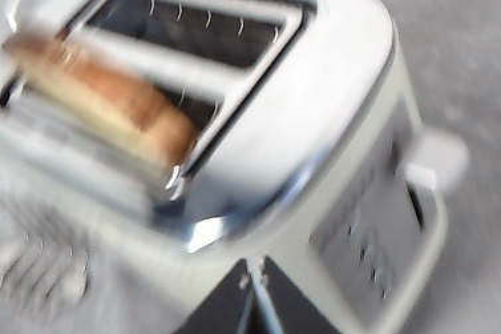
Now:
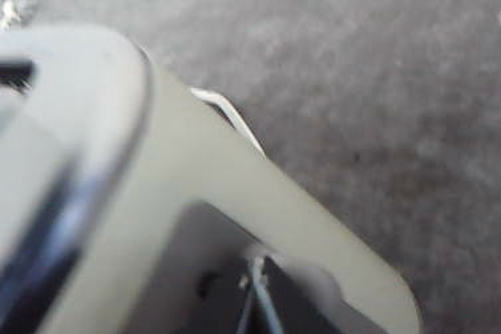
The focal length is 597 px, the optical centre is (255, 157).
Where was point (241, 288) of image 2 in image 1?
on the gripper
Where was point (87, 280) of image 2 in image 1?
[366, 126]
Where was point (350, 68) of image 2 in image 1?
hidden
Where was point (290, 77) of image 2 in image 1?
hidden
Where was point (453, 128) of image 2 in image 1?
[473, 105]
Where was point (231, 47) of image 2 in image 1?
hidden
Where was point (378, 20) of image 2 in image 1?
[423, 19]
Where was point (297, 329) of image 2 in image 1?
on the gripper
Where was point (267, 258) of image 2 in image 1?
on the gripper
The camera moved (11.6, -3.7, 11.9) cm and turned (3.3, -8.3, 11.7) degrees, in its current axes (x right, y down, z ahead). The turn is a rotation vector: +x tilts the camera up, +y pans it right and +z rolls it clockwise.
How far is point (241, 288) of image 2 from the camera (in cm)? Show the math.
In image 1: it moves with the camera, so can't triangulate
Estimated depth ≈ 11.2 cm
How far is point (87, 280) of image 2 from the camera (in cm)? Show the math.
In image 1: (366, 126)
Lens distortion: small
With the camera's turn undone = (366, 126) rotated by (-3.3, 8.3, -11.7) degrees = (452, 128)
Disparity in x = 452 - 87 = 365 px
Pixels from centre = 452 - 255 = 197 px
Depth = (focal length × move right - pixels from centre × move ahead) / disparity = (597 × 11.6 - 197 × 11.9) / 365 = (6925.2 - 2344.3) / 365 = 4580.9 / 365 = 12.6 cm
